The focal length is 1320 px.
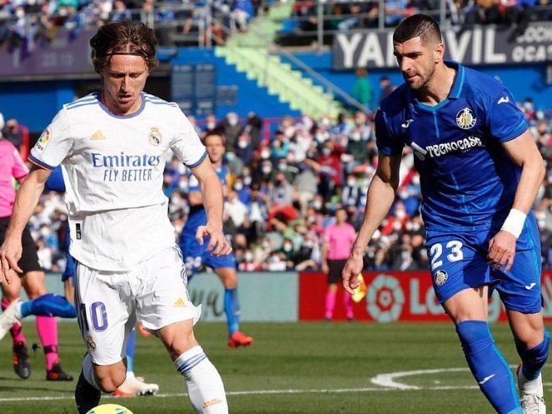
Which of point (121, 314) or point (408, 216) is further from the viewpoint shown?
point (408, 216)

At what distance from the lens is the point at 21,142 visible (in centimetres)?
3360

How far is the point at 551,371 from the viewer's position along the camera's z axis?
41.3 feet

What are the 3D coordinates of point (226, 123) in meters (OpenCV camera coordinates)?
(-1.16, -1.95, 30.90)

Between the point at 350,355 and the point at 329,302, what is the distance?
9000 mm

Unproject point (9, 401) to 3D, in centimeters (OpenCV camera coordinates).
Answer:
(-206, 150, 1020)

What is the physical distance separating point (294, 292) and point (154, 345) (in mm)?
7894

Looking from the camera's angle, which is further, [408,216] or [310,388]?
[408,216]

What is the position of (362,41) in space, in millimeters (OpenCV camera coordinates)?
(2305, -4422, 35332)

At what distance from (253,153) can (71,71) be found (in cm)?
1162

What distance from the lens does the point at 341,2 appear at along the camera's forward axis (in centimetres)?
3596

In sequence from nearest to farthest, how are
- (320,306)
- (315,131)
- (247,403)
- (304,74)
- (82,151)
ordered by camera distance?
(82,151) → (247,403) → (320,306) → (315,131) → (304,74)

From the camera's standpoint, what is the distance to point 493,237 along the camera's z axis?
7.27 metres

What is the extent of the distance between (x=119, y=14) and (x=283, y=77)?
5052mm

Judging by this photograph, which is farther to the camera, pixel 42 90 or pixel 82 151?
pixel 42 90

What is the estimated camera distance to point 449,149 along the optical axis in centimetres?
743

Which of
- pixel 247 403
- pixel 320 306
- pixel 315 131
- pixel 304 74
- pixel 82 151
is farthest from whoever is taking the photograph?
pixel 304 74

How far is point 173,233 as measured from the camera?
7241mm

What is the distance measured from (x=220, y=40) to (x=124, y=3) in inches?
119

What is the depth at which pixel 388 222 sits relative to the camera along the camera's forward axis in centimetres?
2604

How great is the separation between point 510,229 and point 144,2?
31338 millimetres

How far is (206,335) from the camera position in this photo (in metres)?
19.7

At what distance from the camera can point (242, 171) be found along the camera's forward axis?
29348 mm
